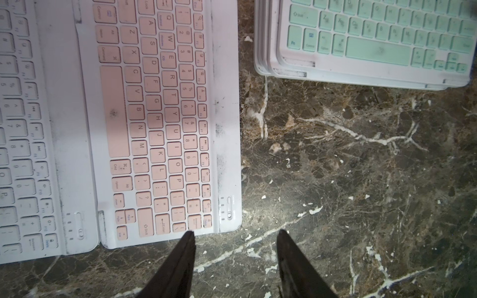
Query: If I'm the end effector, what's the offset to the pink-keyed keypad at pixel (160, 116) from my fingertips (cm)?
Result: left 7.9 cm, then up 3.2 cm, then forward 11.1 cm
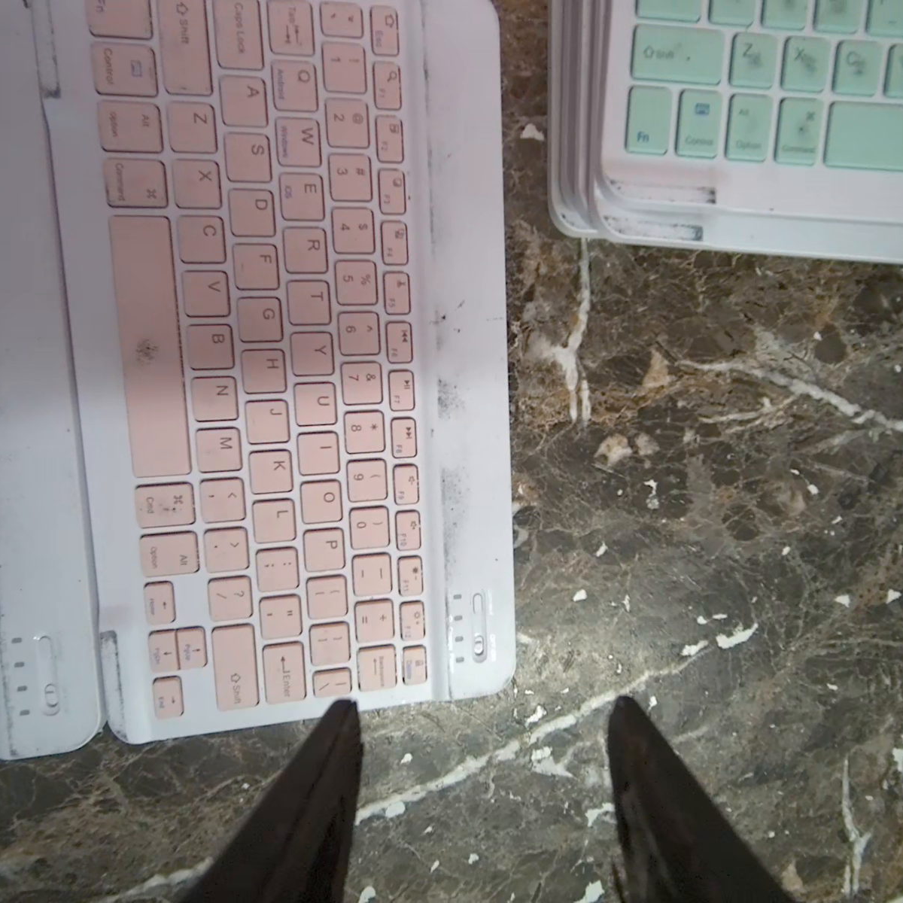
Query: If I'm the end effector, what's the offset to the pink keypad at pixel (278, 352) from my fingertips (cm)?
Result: left 7.5 cm, then up 3.0 cm, then forward 11.9 cm
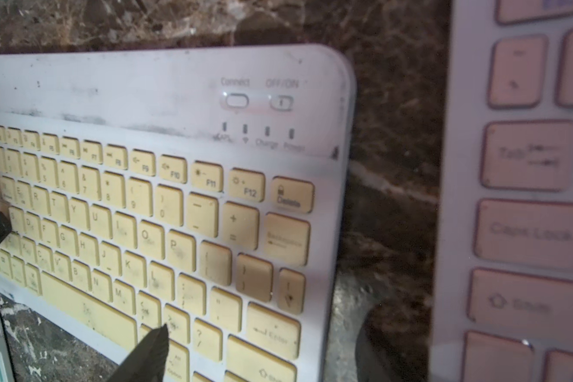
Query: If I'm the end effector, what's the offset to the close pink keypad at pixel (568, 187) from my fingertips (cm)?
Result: right 6.9 cm, then up 5.6 cm, then back 0.5 cm
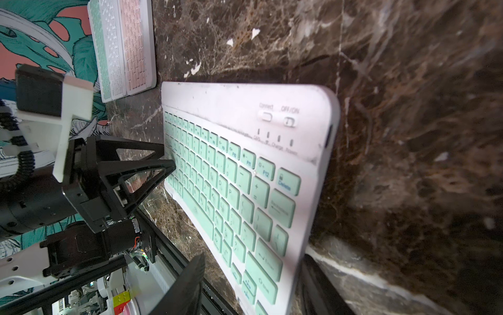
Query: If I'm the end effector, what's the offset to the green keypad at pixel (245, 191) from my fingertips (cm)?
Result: left 0.3 cm, then up 1.6 cm, then forward 3.8 cm
